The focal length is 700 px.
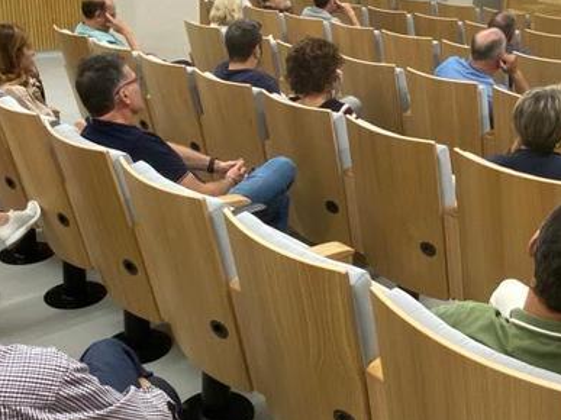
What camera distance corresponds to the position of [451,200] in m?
2.51

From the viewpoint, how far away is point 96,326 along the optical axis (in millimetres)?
2991

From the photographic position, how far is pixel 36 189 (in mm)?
2788

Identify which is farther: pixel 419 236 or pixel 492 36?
pixel 492 36

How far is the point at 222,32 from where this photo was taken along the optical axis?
4942 millimetres

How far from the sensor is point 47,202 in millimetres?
2772

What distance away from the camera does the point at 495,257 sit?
227 cm

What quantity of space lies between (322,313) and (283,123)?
63.7 inches

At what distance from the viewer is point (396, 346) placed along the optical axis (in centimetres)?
130

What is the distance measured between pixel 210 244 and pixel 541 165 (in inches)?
44.5

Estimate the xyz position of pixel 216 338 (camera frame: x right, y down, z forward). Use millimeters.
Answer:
(-175, 358, 2018)

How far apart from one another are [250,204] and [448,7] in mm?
5428

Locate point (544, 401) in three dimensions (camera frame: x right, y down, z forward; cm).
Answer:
(41, 30, 108)

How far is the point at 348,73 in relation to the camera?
4.14m

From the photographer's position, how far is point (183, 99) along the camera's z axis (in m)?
3.88

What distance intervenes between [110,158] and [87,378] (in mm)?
962

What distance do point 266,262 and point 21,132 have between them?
1444 millimetres

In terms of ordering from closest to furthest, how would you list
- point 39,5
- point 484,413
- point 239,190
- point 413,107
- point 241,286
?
point 484,413, point 241,286, point 239,190, point 413,107, point 39,5

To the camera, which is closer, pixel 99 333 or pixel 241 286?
pixel 241 286

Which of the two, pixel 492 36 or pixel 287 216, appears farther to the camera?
pixel 492 36

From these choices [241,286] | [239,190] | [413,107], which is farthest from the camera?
[413,107]

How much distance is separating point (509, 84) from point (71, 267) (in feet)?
9.61

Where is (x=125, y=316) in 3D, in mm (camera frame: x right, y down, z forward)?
(-596, 409, 2808)
